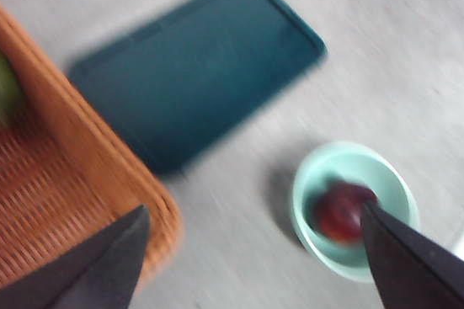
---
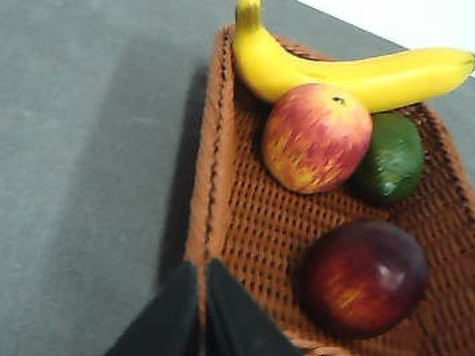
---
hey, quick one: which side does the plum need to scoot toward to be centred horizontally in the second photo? left
